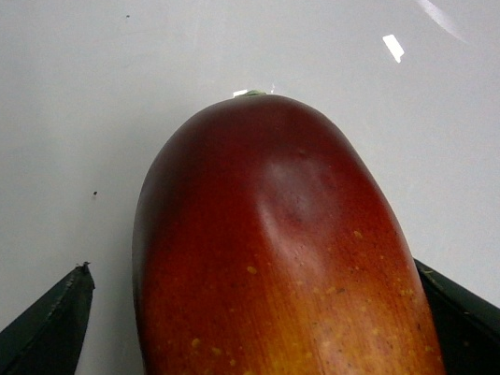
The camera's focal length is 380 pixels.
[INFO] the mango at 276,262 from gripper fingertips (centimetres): 3.6
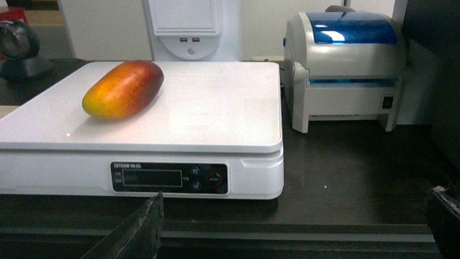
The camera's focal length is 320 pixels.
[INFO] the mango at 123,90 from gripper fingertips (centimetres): 32.7
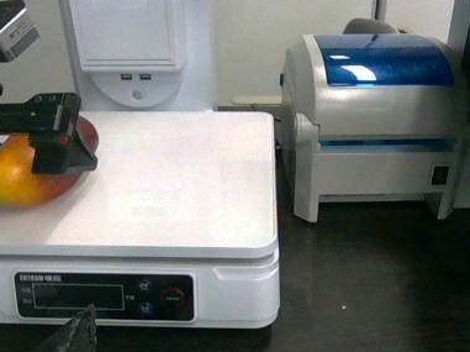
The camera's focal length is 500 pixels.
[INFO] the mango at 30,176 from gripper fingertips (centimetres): 32.4
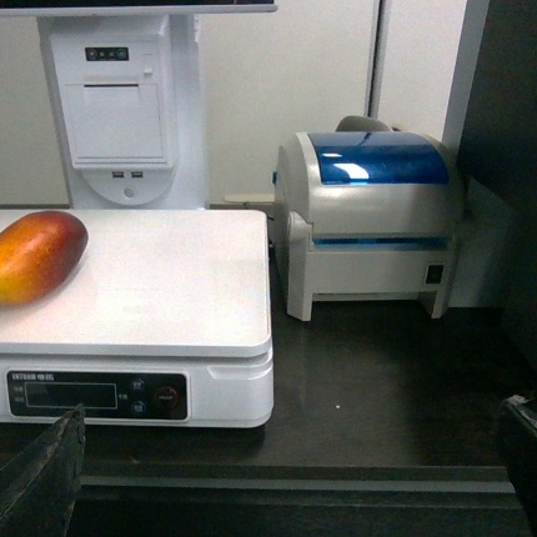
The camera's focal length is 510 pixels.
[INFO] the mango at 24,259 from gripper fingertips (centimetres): 32.8
